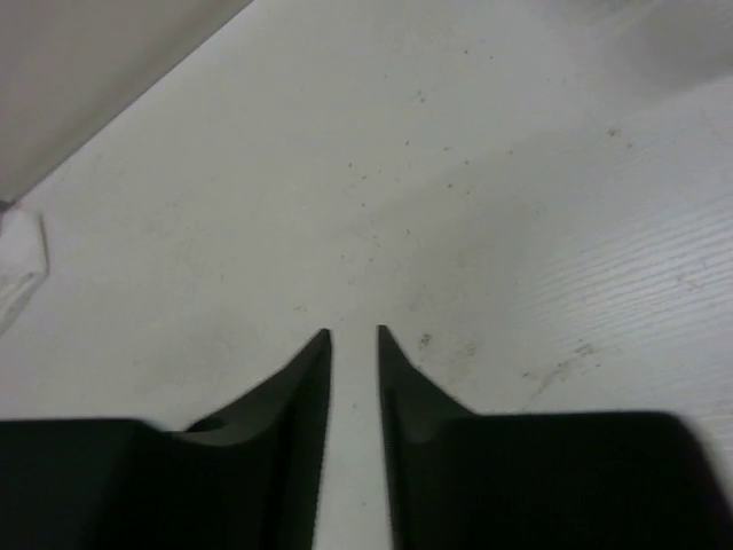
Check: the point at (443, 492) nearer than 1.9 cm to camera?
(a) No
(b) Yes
(a)
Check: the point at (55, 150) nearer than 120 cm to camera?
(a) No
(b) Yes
(b)
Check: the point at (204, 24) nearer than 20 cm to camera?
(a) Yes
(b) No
(b)
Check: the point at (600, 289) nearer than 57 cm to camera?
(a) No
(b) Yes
(b)
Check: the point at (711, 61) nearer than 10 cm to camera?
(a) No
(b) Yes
(a)
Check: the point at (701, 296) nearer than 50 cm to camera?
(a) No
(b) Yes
(b)
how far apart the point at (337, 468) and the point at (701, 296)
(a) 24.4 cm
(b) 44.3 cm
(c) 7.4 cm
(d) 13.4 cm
(a)
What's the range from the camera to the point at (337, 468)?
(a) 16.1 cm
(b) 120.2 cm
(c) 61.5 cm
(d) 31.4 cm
(d)
